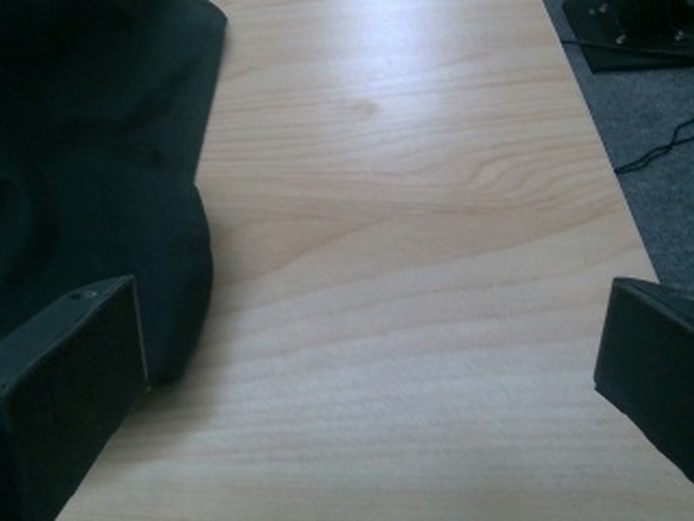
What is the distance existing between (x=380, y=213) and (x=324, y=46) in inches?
4.32

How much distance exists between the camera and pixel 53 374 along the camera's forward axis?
0.062 metres

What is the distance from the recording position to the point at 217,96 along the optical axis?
0.223 m

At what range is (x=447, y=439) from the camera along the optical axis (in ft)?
0.458

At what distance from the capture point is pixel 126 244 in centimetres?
15.5

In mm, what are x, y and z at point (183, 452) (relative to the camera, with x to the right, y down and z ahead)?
(-50, 58, 140)

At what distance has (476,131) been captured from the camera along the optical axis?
203 millimetres

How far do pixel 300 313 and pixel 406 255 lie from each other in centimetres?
4.4

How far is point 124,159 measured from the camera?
0.193 meters

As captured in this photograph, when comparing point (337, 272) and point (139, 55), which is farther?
point (139, 55)

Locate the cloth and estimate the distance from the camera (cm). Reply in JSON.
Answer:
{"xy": [33, 163], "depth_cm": 17.6}

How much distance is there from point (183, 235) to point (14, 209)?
0.061 m

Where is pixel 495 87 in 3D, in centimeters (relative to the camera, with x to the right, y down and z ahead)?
(6.8, -7.9, 21.7)

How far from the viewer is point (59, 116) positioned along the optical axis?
192mm

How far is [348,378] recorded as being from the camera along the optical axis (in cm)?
15.0

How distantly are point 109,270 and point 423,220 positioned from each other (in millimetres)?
114

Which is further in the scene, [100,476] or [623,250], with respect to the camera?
[623,250]

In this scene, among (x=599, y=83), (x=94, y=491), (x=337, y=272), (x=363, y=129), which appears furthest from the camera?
(x=599, y=83)
